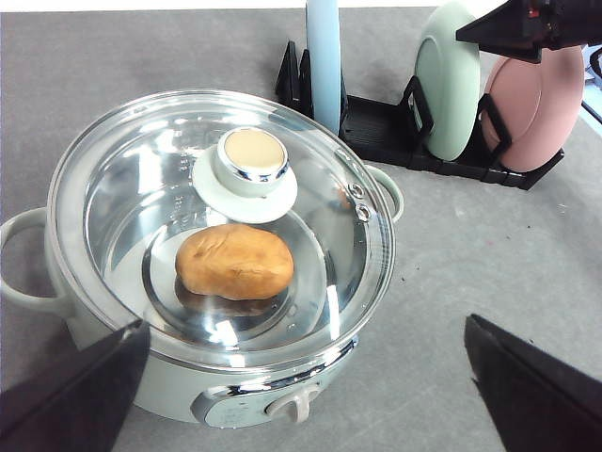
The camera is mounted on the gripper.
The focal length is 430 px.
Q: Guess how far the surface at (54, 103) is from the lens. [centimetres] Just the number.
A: 49.5
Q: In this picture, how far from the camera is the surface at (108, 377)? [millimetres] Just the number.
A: 85
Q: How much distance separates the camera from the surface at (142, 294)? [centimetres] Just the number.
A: 36.4
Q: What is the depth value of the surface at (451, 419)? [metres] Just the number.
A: 0.417
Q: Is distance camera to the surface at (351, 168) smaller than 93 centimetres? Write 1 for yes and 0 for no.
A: 1
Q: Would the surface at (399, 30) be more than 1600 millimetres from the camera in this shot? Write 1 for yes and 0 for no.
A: 0
